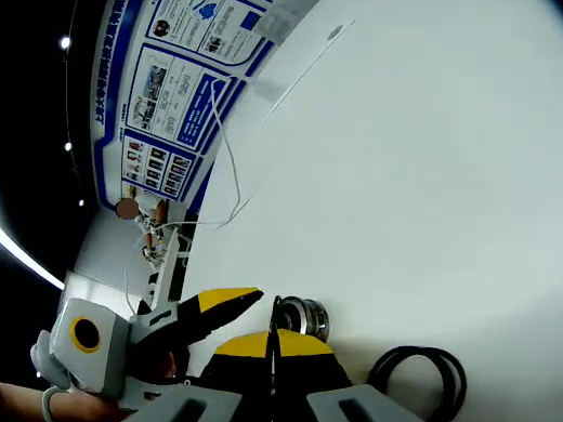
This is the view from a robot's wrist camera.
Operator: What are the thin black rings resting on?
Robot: The thin black rings are resting on the white tabletop.
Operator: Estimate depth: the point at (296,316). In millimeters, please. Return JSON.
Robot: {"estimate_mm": 130}
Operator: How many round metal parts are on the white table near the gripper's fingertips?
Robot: There is one round metal part near the fingertips.
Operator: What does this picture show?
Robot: A gripper with yellow-and-black fingers is near a small round metal part on a white tabletop, with black rings nearby and blue-and-white posters on the wall in the background.
